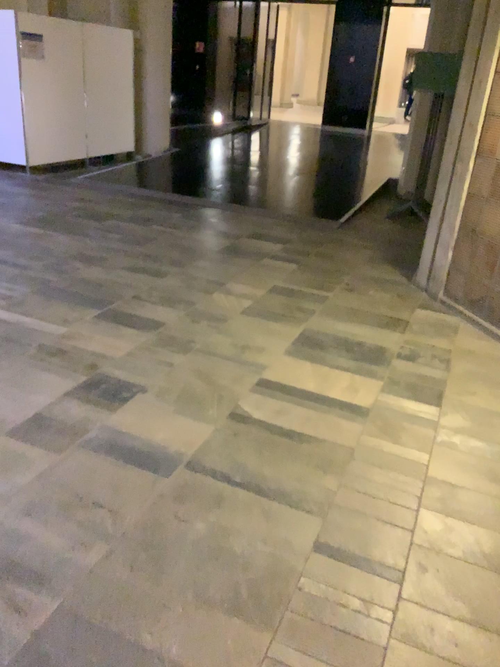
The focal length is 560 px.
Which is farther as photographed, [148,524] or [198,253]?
[198,253]

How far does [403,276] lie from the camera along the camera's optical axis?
467 centimetres

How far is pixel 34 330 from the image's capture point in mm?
3270

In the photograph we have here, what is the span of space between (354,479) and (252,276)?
2.41 meters

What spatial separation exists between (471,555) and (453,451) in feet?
2.02

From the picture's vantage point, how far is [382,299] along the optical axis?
164 inches

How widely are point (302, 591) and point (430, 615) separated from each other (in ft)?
1.29

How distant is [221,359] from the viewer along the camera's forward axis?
312 centimetres

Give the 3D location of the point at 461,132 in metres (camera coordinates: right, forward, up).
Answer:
(1.44, 3.81, 1.32)

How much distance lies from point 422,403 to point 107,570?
1748mm

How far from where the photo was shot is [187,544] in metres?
1.88

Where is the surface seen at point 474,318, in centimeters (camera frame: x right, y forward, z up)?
(155, 385, 6)

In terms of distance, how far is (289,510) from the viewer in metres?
2.07

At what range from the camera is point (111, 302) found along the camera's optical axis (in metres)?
3.75

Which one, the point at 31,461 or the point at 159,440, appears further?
the point at 159,440

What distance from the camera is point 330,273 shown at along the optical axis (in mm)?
4613

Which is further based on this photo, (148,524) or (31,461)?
(31,461)

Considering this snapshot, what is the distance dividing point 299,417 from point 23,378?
1.38m

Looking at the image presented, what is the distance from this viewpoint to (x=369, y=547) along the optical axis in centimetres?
193

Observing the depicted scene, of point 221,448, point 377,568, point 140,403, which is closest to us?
point 377,568

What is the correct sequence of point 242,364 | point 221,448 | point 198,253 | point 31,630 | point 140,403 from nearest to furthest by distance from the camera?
1. point 31,630
2. point 221,448
3. point 140,403
4. point 242,364
5. point 198,253

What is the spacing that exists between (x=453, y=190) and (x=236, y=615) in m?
3.22

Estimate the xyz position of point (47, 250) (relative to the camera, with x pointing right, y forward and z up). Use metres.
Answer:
(-1.69, 4.68, 0.64)
